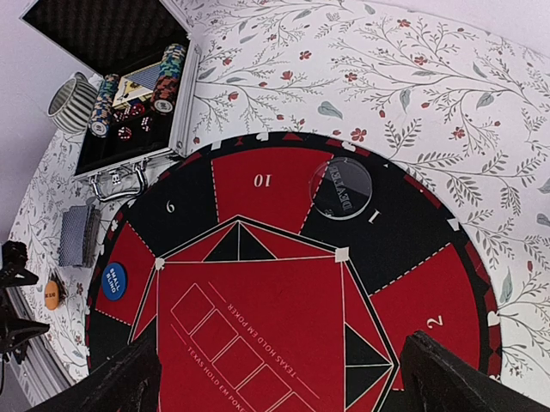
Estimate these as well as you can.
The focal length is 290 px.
**closest to cam between the spot at pixel (333, 306) and the spot at pixel (351, 142)?**
the spot at pixel (333, 306)

**Camera-wise, the spot at pixel (239, 341) or the spot at pixel (83, 186), which is closer?**
the spot at pixel (239, 341)

**Estimate depth: the spot at pixel (335, 281). A rough figure will do.**
25cm

**Would you say the spot at pixel (192, 339) sits under 10cm away from the camera? Yes or no?**
no

**From where this photo was taken, how far away is the spot at pixel (283, 143)? A rough figure will do.**
31cm

